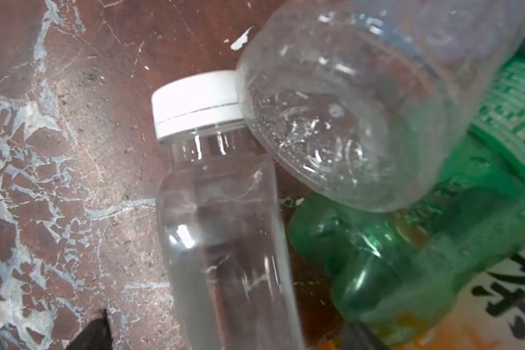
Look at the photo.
To get the green bottle at 490,210 to the horizontal middle of the wrist-camera image, which way does it need to be moved sideways?
a: right
b: left
Answer: b
In the camera image, is the green bottle at 490,210 up or down from the blue-labelled bottle at 392,63?
a: down
b: up
Answer: a
If the green bottle at 490,210 were picked up and set down at the blue-labelled bottle at 392,63, which way would it have moved across the image: left or right?
a: left
b: right
Answer: a
